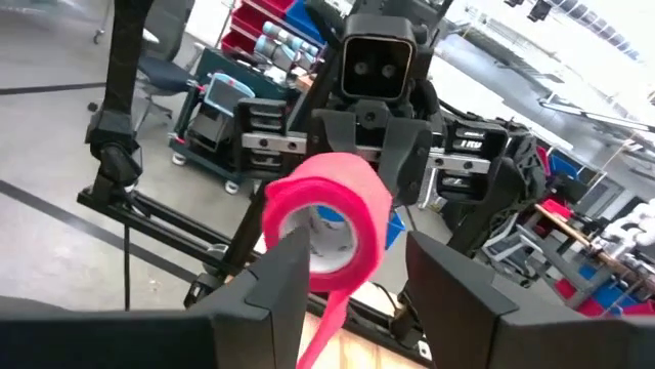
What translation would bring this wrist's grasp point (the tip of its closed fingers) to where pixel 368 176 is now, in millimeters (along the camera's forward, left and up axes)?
(23, -5, 22)

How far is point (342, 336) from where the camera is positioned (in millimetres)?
601

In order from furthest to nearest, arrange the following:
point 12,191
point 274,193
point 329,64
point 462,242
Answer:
point 12,191 → point 462,242 → point 329,64 → point 274,193

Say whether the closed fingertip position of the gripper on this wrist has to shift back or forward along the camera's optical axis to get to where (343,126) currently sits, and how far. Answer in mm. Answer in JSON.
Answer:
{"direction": "forward", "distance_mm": 93}

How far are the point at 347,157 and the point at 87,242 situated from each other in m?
1.796

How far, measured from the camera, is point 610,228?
2766mm

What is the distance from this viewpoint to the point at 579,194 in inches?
150.08

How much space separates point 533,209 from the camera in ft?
12.236

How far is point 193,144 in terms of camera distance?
2461 millimetres

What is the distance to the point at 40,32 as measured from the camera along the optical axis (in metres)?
3.145

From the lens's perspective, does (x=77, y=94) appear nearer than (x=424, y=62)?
No

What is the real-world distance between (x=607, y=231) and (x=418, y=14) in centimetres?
343.7

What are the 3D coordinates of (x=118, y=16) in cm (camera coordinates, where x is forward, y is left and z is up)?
(43.9, 28.4, 22.8)

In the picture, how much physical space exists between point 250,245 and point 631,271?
3.349 metres

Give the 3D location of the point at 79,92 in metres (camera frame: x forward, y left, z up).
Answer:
(2.599, 1.988, 0.745)

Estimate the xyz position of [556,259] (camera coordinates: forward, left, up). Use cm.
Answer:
(321.1, -222.6, -71.8)

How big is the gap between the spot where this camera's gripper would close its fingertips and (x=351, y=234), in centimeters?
2.0

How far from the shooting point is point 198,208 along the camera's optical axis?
208.4 cm

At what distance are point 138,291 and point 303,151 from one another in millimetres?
1535

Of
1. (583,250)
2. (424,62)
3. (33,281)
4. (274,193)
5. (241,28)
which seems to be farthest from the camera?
(241,28)

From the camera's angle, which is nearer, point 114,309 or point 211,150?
point 114,309

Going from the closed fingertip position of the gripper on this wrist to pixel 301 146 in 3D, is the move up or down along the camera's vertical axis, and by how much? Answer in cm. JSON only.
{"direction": "up", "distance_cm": 4.6}

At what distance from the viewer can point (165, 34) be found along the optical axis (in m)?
2.525

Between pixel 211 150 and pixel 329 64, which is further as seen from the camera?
pixel 211 150

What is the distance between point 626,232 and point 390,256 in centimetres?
193.8

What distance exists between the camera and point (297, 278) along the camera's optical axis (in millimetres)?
79

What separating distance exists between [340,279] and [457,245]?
49.0 centimetres
